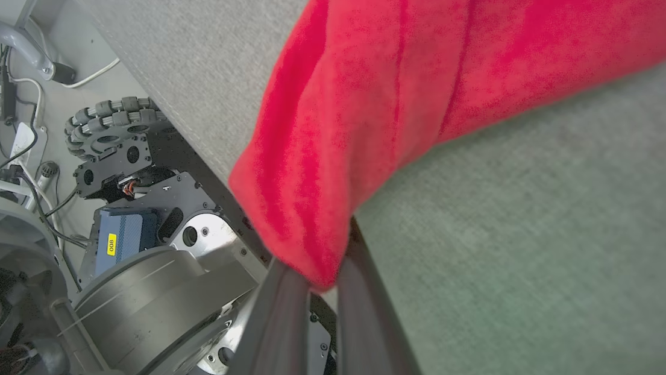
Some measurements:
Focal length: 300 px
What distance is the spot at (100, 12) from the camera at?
0.167 m
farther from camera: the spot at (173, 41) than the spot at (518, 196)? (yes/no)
Yes
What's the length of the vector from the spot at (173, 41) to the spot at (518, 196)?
0.168 m
